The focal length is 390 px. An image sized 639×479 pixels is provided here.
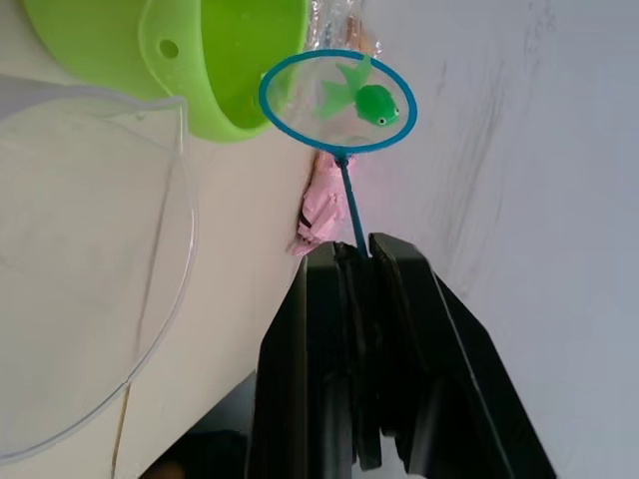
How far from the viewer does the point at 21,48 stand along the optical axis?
0.17 metres

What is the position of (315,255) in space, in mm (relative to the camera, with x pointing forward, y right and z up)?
(82, -1, -4)

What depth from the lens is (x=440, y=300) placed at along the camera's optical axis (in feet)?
0.22

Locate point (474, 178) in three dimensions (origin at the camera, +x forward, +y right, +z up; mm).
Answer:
(633, 251, 95)

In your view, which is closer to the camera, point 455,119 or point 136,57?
point 136,57

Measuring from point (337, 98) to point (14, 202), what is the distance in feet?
0.55

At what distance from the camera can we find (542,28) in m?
0.58

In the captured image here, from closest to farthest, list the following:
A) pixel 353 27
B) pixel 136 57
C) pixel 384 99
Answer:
pixel 136 57 → pixel 384 99 → pixel 353 27

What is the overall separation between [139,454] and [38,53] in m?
0.35

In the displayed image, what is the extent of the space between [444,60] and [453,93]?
2.12 inches

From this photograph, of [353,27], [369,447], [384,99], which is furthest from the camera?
[353,27]

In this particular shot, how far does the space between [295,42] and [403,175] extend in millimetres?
459

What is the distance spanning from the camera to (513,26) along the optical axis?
0.59 metres

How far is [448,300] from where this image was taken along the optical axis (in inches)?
2.63

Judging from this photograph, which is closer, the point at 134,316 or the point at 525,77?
the point at 134,316

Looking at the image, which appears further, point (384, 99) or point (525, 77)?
point (525, 77)

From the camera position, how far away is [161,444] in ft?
1.32

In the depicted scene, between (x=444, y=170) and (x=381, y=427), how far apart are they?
0.62 m

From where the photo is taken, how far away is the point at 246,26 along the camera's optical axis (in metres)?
0.22

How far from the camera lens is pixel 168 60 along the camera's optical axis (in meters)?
0.14

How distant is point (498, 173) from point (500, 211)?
61mm

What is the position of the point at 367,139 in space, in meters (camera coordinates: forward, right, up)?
(0.187, 0.023, 0.047)

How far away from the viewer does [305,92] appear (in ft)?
0.64
